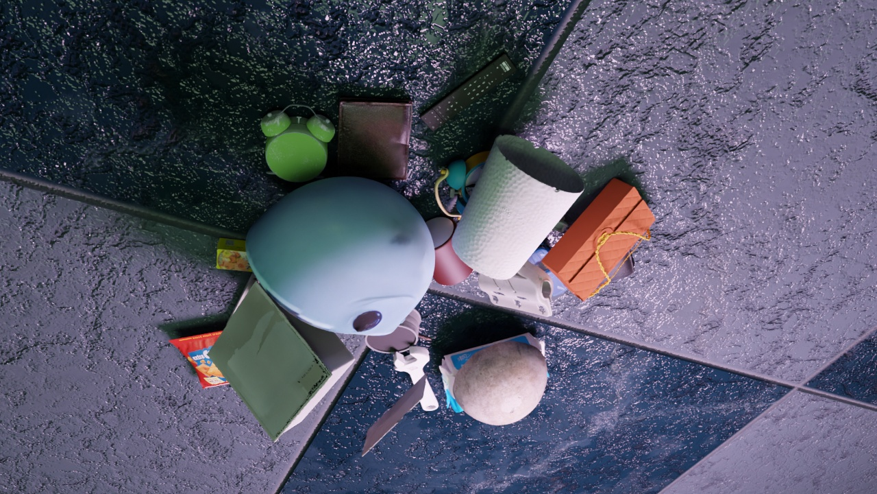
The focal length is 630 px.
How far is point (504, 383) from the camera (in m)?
1.080
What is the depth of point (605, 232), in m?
0.948
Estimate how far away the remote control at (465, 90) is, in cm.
83.4
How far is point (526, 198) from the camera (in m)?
0.795
